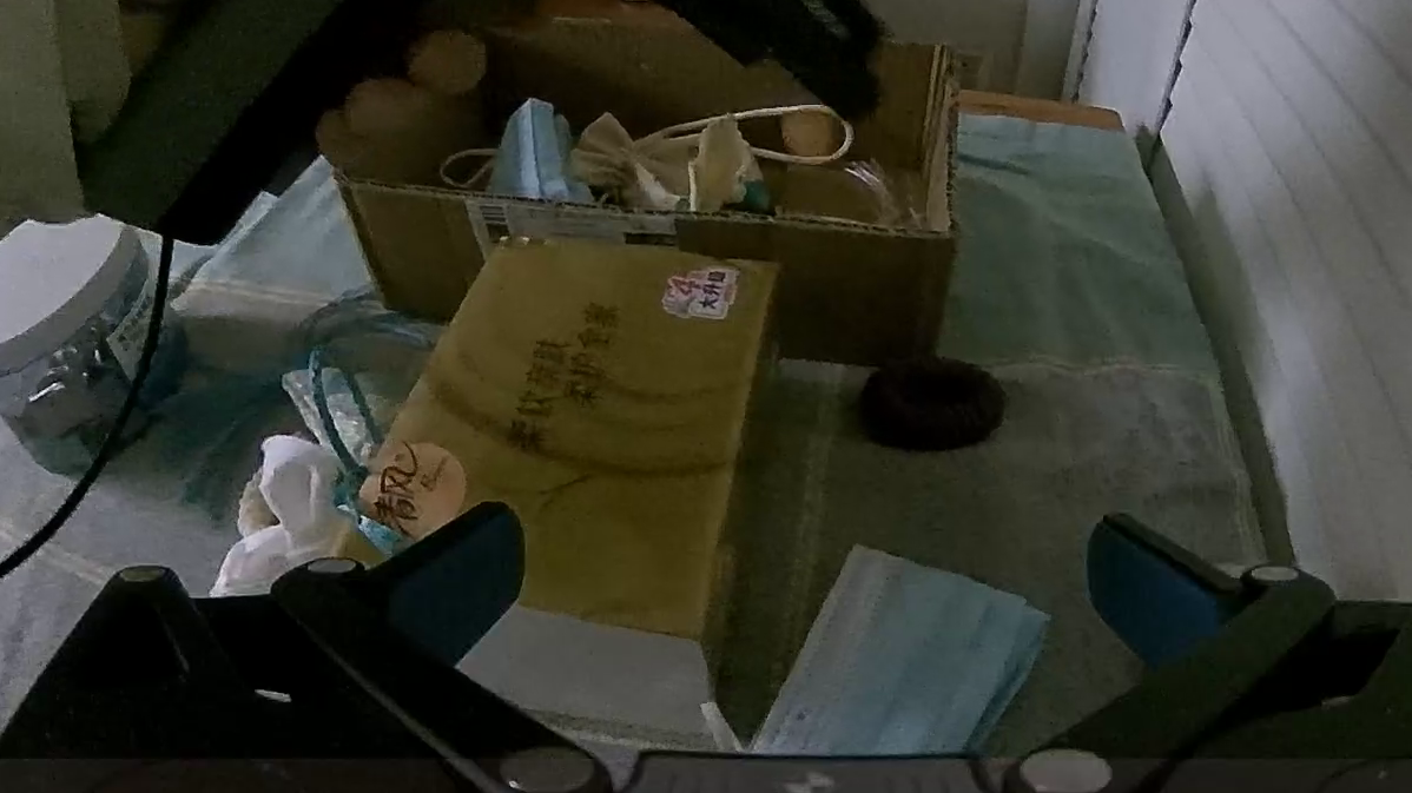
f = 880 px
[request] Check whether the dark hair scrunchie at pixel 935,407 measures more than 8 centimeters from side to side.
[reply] no
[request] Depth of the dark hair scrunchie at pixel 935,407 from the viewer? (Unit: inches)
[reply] 11.1 inches
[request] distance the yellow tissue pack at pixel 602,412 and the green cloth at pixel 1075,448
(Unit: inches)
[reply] 6.1 inches
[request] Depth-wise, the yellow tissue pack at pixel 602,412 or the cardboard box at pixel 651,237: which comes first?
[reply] the yellow tissue pack
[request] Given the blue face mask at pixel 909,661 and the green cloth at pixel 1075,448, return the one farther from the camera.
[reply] the green cloth
